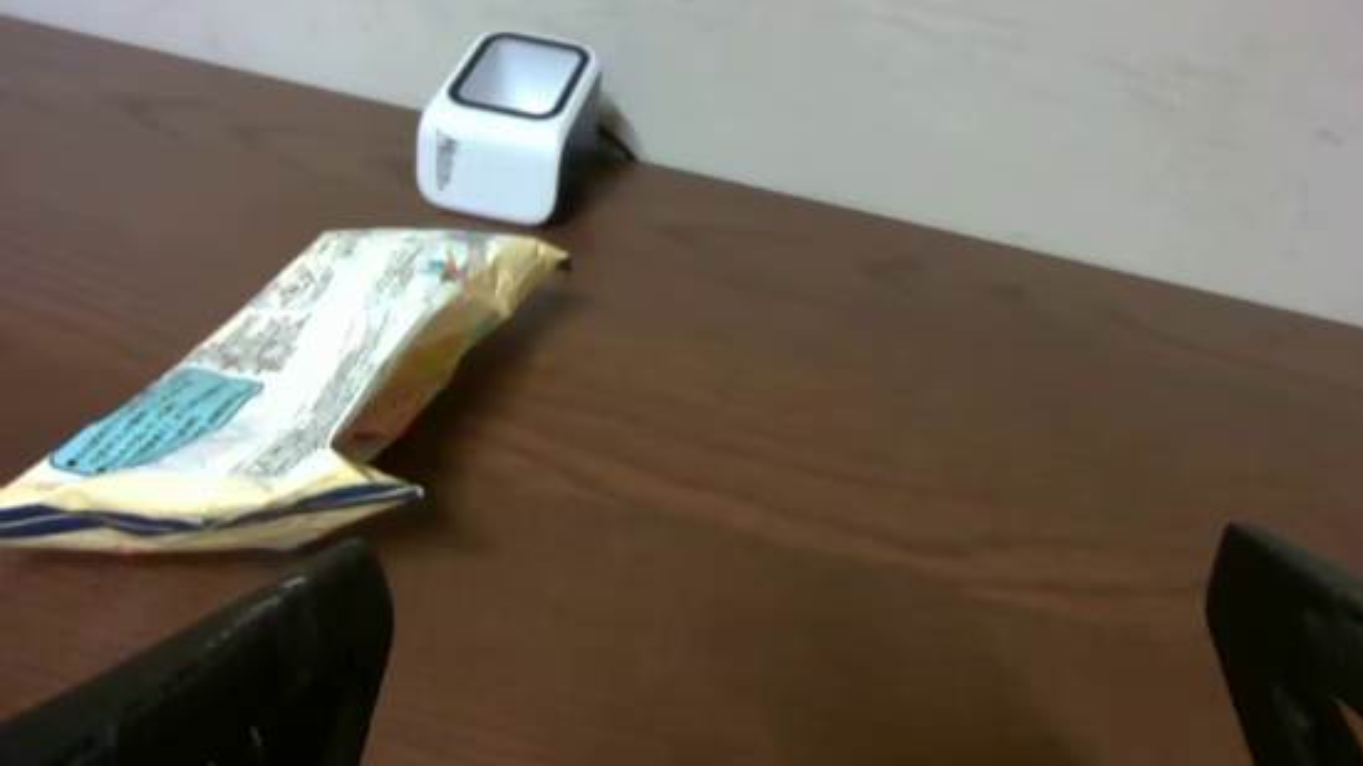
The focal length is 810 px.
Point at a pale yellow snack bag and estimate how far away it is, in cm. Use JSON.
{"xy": [216, 467], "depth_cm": 24.7}
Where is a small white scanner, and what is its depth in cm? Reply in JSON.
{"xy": [509, 122], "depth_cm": 48.2}
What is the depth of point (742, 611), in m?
0.29
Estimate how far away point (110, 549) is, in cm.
24.2
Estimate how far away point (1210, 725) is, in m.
0.28
